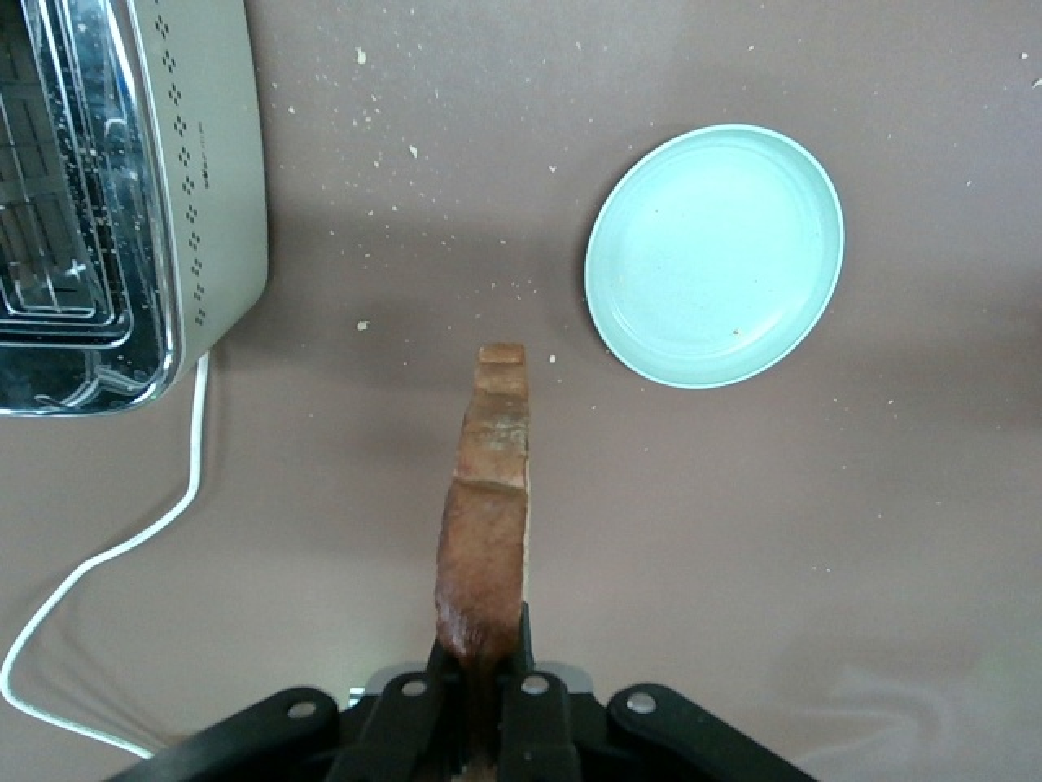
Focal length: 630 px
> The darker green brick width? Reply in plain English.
I don't see any darker green brick in this image.
> Give a pixel on a mint-green plate, and its distance along the optical axis in meters.
[717, 254], 0.487 metres
> Is a slice in the frame? Write 1 for yes and 0 for no.
1
